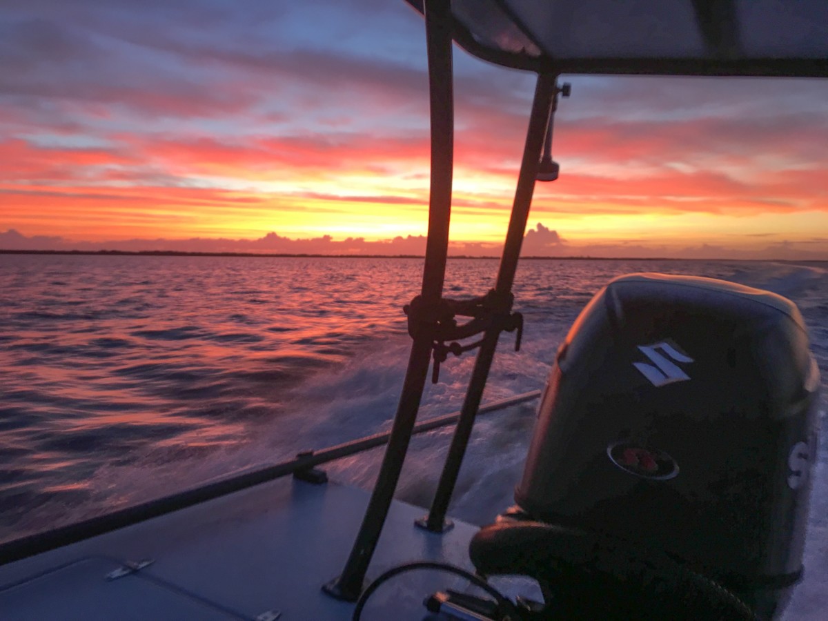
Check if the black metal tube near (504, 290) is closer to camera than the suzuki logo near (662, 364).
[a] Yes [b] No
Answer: b
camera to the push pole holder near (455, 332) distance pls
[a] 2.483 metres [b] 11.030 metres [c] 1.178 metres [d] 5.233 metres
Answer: c
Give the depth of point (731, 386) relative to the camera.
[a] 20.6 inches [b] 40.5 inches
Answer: b
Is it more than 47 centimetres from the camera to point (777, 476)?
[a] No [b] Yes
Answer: b
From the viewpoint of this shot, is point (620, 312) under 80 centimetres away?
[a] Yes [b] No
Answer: b
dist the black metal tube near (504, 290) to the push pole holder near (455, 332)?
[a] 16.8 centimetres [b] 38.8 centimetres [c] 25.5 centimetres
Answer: c
